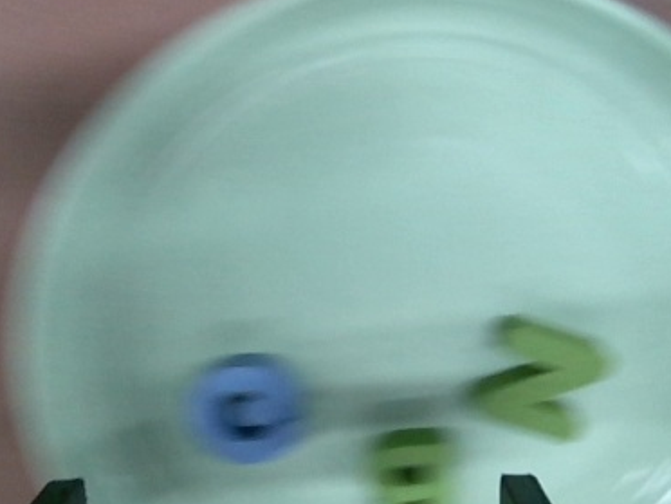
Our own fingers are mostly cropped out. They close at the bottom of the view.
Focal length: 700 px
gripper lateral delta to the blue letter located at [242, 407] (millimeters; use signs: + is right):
-16
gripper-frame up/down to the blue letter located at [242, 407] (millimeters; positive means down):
-8
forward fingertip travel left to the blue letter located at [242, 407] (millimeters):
33
